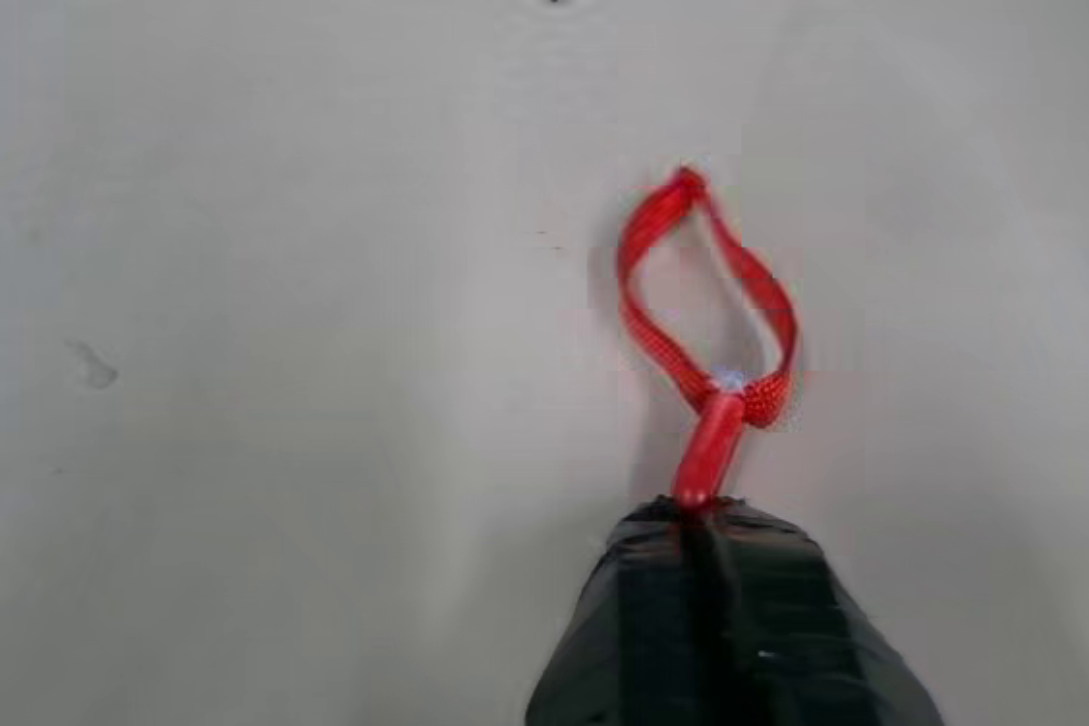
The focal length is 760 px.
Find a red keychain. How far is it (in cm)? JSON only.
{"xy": [723, 406], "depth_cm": 10.3}
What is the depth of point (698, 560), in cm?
7.7
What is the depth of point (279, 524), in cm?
10.3
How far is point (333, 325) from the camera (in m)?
0.121
